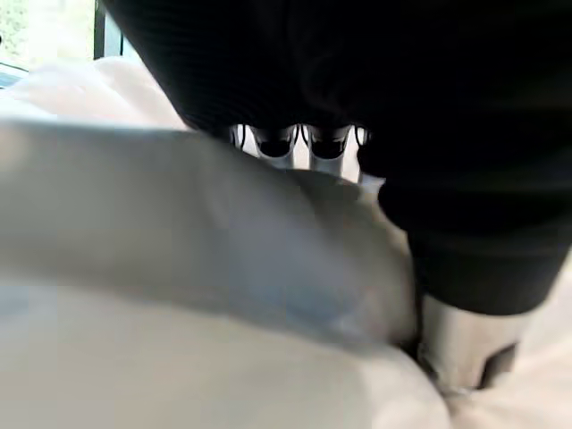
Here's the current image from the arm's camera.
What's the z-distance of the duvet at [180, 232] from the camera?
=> 7.3 cm
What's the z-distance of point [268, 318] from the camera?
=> 7.4 cm
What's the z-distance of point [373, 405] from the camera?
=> 6.5 cm
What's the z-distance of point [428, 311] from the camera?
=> 7.9 cm
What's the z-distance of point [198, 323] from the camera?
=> 6.8 cm
